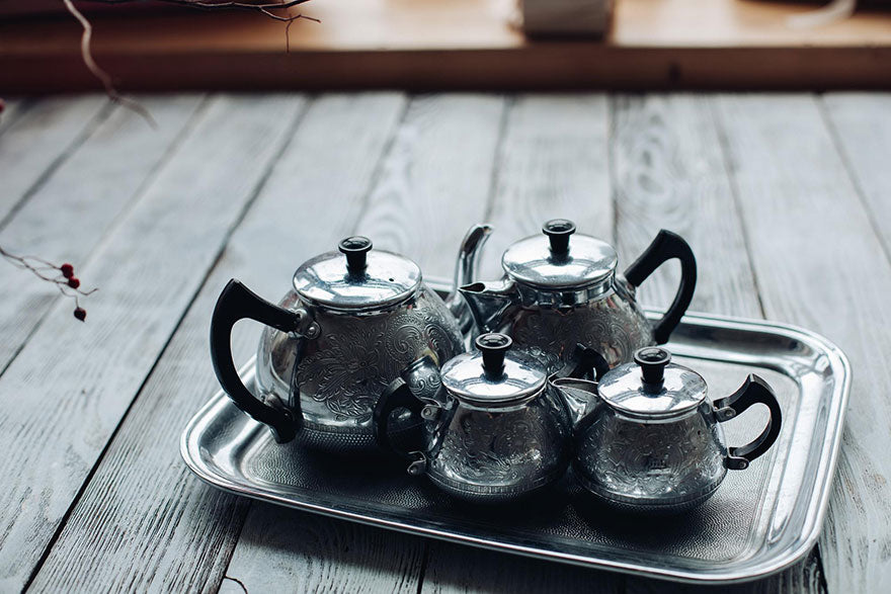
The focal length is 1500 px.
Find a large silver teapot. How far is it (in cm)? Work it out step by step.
Position in the image: (338, 341)
Edge pixels: (233, 400), (486, 234)
Size in pixels = sqrt((486 - 233)**2 + (400 - 234)**2) = 303 px
True size ~ 19.2 cm
Distance from the camera = focal length * true size / size in pixels = 1500 * 19.2 / 303 = 95.0 cm
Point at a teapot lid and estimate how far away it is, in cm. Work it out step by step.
Position in the image: (356, 277)
Edge pixels: (294, 278), (420, 275)
Size in pixels = sqrt((420 - 294)**2 + (278 - 275)**2) = 126 px
True size ~ 8.1 cm
Distance from the camera = focal length * true size / size in pixels = 1500 * 8.1 / 126 = 96.4 cm
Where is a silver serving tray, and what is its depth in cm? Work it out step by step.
Position in the image: (571, 519)
Edge pixels: (196, 474), (834, 458)
Size in pixels = sqrt((834 - 196)**2 + (474 - 458)**2) = 638 px
True size ~ 40.5 cm
Distance from the camera = focal length * true size / size in pixels = 1500 * 40.5 / 638 = 95.2 cm
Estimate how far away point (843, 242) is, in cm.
135.3
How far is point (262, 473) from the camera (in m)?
0.994
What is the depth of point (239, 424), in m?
1.045
